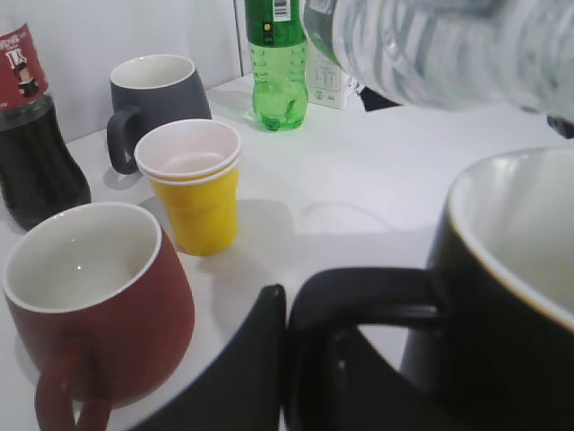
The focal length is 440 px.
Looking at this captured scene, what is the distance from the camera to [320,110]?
52.4 centimetres

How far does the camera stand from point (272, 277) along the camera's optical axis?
313 mm

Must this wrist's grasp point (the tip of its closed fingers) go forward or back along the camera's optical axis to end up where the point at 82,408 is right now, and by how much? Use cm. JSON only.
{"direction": "forward", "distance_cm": 9.5}

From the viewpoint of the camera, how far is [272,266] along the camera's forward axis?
32.2 cm

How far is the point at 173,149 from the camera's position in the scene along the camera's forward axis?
331 millimetres

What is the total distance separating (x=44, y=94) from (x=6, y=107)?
0.029m

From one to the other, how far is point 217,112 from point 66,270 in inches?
12.55

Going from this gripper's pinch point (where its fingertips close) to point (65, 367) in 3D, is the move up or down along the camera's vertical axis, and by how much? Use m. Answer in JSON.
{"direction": "down", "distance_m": 0.043}

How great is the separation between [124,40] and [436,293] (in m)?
0.490

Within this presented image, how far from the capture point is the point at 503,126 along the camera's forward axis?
1.558ft

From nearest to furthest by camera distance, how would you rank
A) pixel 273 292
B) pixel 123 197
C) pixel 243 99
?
pixel 273 292, pixel 123 197, pixel 243 99

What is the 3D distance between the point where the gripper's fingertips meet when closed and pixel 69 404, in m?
0.137

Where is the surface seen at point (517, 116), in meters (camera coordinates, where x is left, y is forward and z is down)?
(-0.254, 0.492, -0.093)

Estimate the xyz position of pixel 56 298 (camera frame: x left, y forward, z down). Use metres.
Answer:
(0.126, 0.243, 0.053)

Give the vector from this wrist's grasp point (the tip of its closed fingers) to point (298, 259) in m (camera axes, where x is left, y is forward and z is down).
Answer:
(-0.006, 0.206, 0.012)

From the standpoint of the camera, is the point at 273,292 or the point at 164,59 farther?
the point at 164,59

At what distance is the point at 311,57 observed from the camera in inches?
20.24

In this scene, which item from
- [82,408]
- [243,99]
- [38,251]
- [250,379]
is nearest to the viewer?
[250,379]

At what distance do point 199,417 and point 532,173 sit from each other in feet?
0.323

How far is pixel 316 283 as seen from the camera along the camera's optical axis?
95 mm

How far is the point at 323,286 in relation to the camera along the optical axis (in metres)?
0.093

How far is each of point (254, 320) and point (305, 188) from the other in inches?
12.11

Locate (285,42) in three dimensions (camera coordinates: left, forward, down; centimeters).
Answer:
(0.1, 43.4, -15.5)

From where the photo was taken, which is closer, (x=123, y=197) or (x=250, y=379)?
(x=250, y=379)

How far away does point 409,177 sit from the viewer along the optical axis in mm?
409

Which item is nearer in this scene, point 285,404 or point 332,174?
point 285,404
